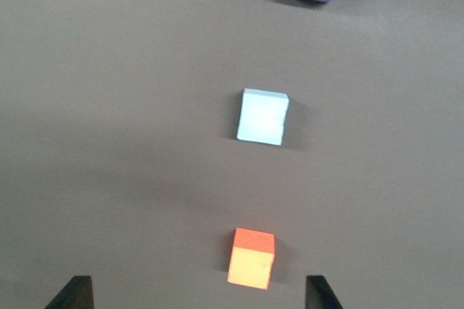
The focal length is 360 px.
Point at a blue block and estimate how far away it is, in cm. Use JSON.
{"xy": [264, 108], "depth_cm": 47.1}
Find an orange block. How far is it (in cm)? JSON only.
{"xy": [252, 257], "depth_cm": 53.5}
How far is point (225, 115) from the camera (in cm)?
54.1
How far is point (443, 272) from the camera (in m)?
0.57
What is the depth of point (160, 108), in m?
0.55
